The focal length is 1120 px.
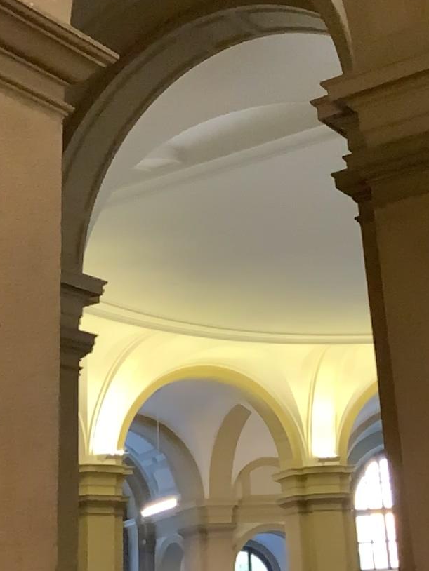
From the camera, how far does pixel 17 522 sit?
2.48m

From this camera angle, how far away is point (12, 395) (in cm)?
254

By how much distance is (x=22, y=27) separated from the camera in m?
2.77

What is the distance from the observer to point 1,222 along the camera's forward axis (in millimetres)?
2632
